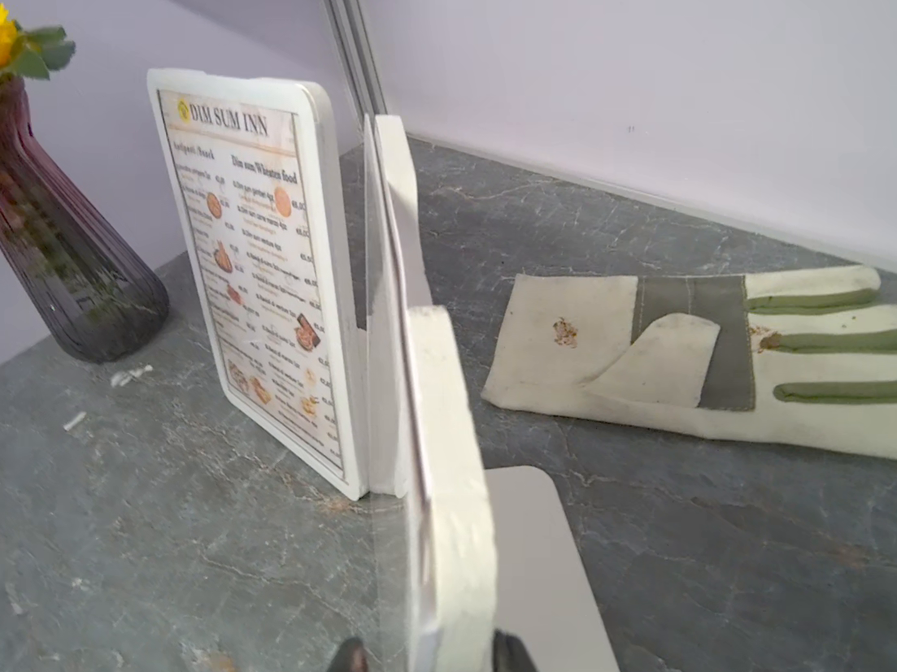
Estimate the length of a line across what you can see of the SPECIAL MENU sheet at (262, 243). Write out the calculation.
True size ≈ 19.3 cm
Edge pixels: (229, 101), (312, 452)
Apparent size = √((312 - 229)² + (452 - 101)²) = 361 px
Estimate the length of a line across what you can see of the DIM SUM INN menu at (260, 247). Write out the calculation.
True size ≈ 21.2 cm
Edge pixels: (238, 79), (286, 445)
Apparent size = √((286 - 238)² + (445 - 79)²) = 369 px
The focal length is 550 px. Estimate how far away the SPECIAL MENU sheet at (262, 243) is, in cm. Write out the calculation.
Depth = focal length × true size / apparent size = 550 × 19.3 / 361 = 29.4 cm
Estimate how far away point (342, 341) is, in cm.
27.8
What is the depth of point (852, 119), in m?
0.360
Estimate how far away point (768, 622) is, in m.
0.244
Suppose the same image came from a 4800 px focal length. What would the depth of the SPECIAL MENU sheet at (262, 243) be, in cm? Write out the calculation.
Depth = focal length × true size / apparent size = 4800 × 19.3 / 361 = 256.6 cm
